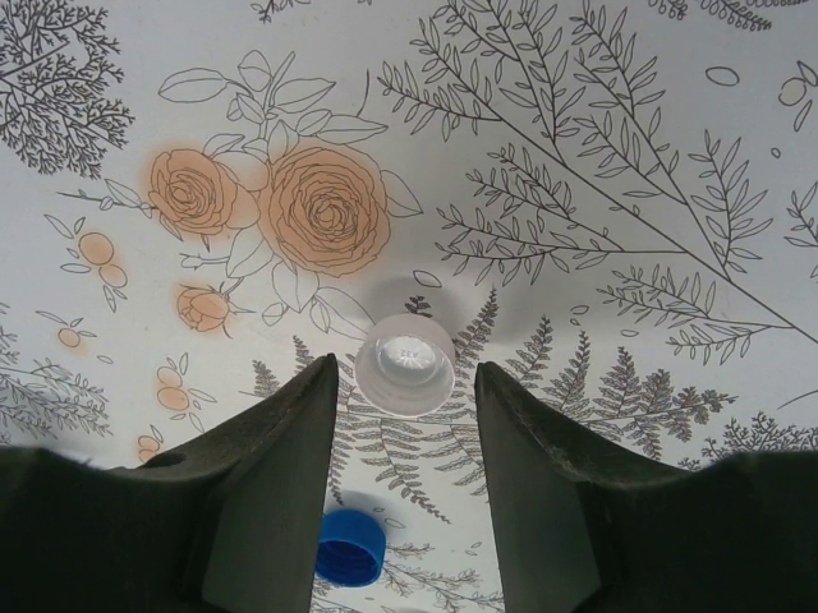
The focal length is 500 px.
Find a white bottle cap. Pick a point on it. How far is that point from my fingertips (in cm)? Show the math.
Where the fingertips would meet: at (405, 369), depth ≈ 14.9 cm
White bottle cap: at (404, 363), depth ≈ 15.6 cm
Ahead = object depth - fingertip depth = 15.6 - 14.9 = 0.7 cm
Right of the fingertips ≈ 0.0 cm
Down from the fingertips ≈ -0.1 cm
Distance = sqrt(ahead^2 + right^2 + down^2) = sqrt(0.7^2 + 0.0^2 + (-0.1)^2) = 0.7 cm
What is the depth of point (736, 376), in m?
0.152
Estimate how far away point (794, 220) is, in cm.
13.0
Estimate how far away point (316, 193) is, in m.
0.145
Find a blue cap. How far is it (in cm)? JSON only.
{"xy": [353, 539], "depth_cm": 19.2}
